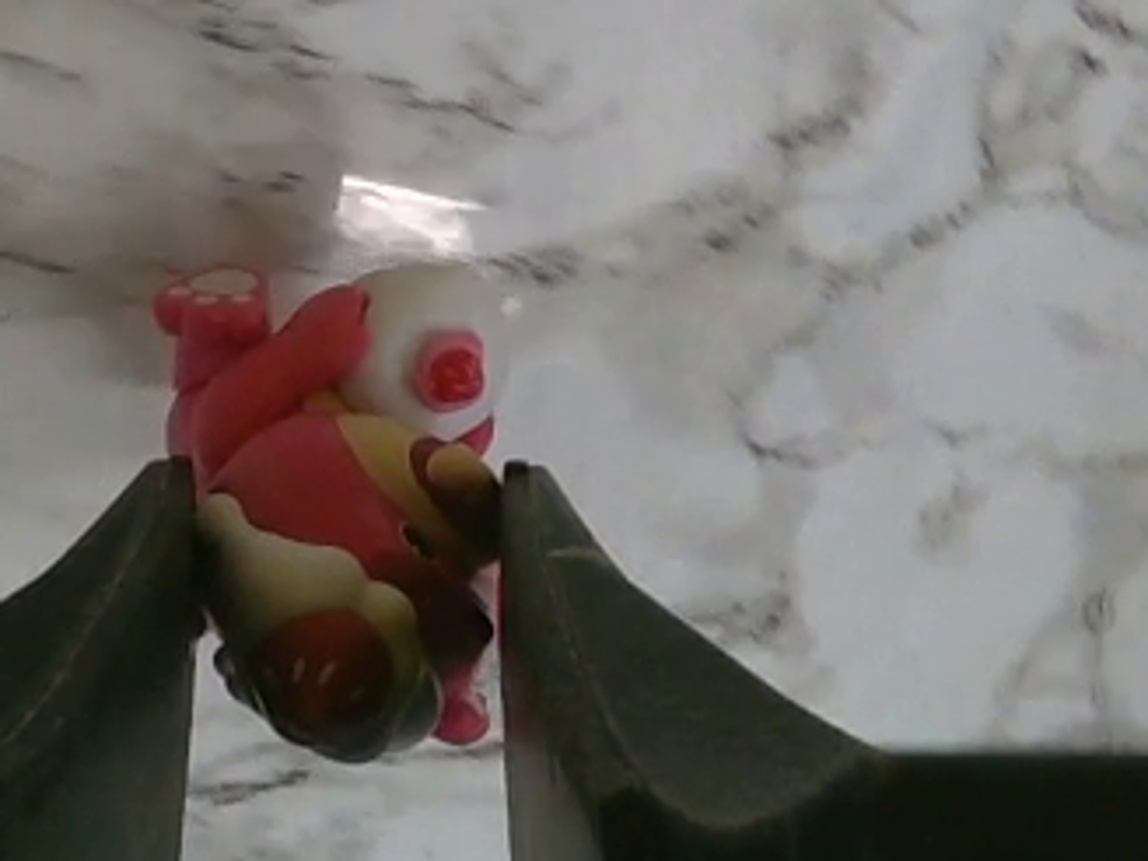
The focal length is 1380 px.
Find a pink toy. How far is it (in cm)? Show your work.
Position in the image: (337, 428)
Opposite edges: (326, 293), (335, 759)
Size in pixels = √((335 − 326)² + (759 − 293)²) = 466 px
True size ≈ 4.9 cm
Depth = focal length × true size ÷ size in pixels = 1380 × 4.9 ÷ 466 = 14.5 cm
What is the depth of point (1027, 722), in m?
0.309
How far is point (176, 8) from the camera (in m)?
0.174
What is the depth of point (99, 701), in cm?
9.2
